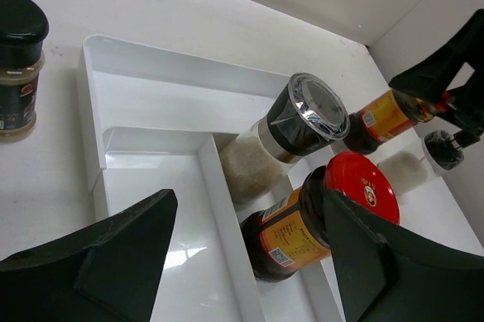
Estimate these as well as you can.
Question: Is the gripper going to be short of the wider jar @ (306, 119) even after moving 20 centimeters in the direction it points?
1: No
2: Yes
Answer: 1

Question: Exercise: find the lateral displacement from the fingertips to the white tray @ (159, 110).
1: left: 9.8 centimeters
2: right: 9.8 centimeters
Answer: 1

Question: How far in the gripper's pointing direction does the white tray @ (159, 110) lie beyond the fingertips?
1: 6.2 centimeters
2: 10.2 centimeters
3: 16.9 centimeters
Answer: 3

Question: Are my finger tips less than 7 centimeters off from the small jar @ (25, 27)?
1: Yes
2: No
Answer: 2

Question: Relative to where the hand is now, is the wider jar @ (306, 119) left or right?
1: left
2: right
Answer: 2

